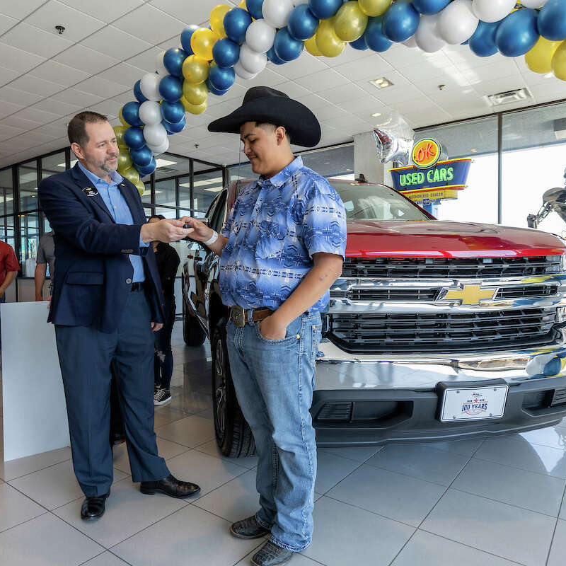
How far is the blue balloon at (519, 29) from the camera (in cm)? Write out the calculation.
Endpoints: (517, 9), (516, 56)
True span ≈ 25.9 cm
Span in the image = sqrt((517 - 516)^2 + (56 - 9)^2) = 47 px
Focal length ≈ 460 px
Distance from the camera = focal length * true span / span in the image = 460 * 25.9 / 47 = 253.5 cm
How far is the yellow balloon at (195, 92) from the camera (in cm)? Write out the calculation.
Endpoints: (182, 92), (208, 92)
True span ≈ 20.9 cm
Span in the image = 208 - 182 = 26 px
Distance from the camera = focal length * true span / span in the image = 460 * 20.9 / 26 = 369.8 cm
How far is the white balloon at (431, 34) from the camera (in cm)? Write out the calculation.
Endpoints: (430, 15), (430, 52)
True span ≈ 23.3 cm
Span in the image = 52 - 15 = 37 px
Distance from the camera = focal length * true span / span in the image = 460 * 23.3 / 37 = 289.7 cm
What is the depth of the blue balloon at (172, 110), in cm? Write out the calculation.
Endpoints: (161, 112), (185, 112)
True span ≈ 20.4 cm
Span in the image = 185 - 161 = 24 px
Distance from the camera = focal length * true span / span in the image = 460 * 20.4 / 24 = 391.0 cm
